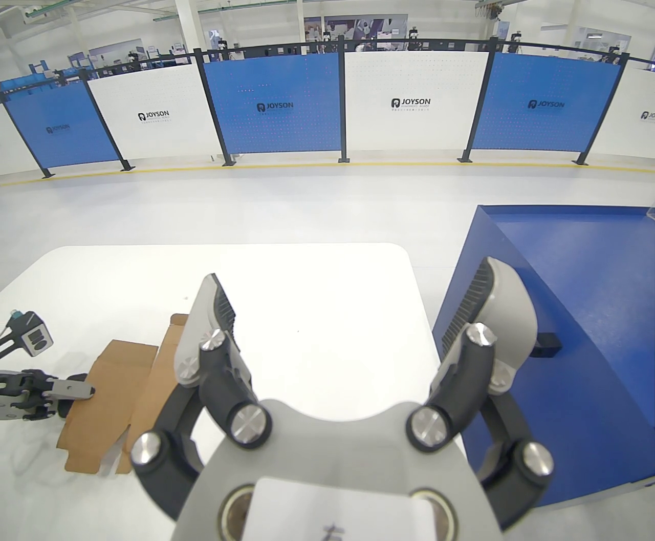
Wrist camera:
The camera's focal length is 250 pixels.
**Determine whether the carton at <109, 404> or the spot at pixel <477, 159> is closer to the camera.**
The carton at <109, 404>.

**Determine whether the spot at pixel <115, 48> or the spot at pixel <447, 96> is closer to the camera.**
The spot at pixel <447, 96>.

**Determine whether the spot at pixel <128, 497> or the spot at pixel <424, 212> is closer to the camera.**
The spot at pixel <128, 497>.

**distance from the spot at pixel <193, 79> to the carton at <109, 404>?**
3.32 m.

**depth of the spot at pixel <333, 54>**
2.37 m.

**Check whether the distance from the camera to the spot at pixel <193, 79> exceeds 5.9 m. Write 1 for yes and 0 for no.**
0

